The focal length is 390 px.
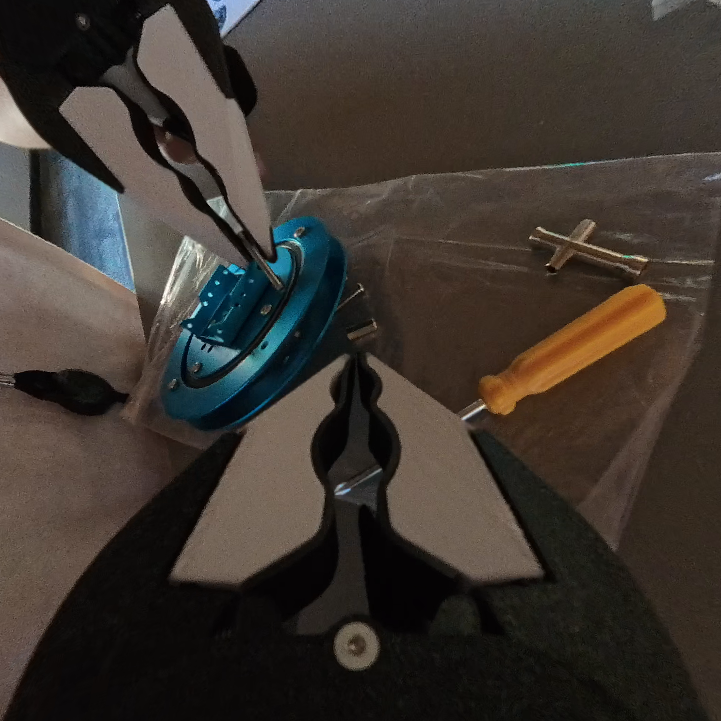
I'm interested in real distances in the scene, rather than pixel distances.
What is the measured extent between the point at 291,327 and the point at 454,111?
16.8 cm

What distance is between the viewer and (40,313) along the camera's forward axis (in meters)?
0.253

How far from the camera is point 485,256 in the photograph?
19.0 cm

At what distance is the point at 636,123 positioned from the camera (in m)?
0.185

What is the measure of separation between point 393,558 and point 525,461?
0.098 metres

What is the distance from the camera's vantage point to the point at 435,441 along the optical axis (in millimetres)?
91

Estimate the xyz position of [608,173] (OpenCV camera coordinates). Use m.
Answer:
(0.109, -0.081, 0.181)

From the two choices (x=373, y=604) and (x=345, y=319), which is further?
(x=345, y=319)

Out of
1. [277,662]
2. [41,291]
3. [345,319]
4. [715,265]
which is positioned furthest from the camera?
[41,291]

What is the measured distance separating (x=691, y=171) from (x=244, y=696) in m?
0.224

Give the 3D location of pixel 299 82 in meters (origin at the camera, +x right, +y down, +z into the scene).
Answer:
(-0.046, -0.207, 0.317)

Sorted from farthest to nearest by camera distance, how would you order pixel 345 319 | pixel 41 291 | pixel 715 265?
pixel 41 291 > pixel 345 319 > pixel 715 265

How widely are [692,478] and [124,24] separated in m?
0.277

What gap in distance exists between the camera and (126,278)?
6.014 feet

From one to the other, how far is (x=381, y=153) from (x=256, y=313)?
0.136 m

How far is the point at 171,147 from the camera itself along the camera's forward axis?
0.766 ft

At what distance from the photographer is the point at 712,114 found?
17.2 centimetres

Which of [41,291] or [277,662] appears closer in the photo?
[277,662]

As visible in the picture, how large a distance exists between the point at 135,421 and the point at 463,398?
20.2 cm

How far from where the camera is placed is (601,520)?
0.130 m

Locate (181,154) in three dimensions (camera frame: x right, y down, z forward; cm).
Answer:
(-10.2, -11.5, 23.5)

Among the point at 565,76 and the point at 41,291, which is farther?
the point at 41,291

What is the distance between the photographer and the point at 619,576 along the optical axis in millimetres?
60
